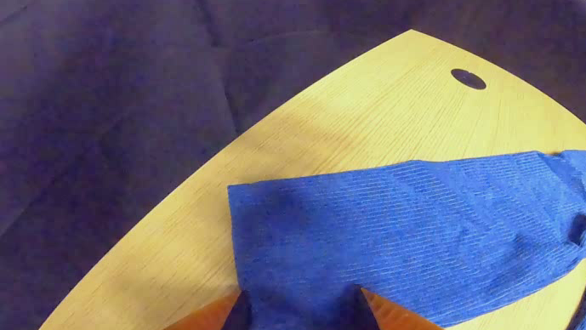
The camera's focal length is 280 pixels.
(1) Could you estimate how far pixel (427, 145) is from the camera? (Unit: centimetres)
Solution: Somewhere near 24.1 cm.
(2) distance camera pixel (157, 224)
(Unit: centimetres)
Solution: Close to 19.7 cm.
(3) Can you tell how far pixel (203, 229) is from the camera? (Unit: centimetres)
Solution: About 19.2 cm.
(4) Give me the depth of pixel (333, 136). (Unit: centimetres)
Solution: Depth: 25.4 cm.
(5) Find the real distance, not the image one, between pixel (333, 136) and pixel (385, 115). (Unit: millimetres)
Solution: Close to 69 mm.
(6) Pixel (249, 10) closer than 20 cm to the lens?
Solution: No.
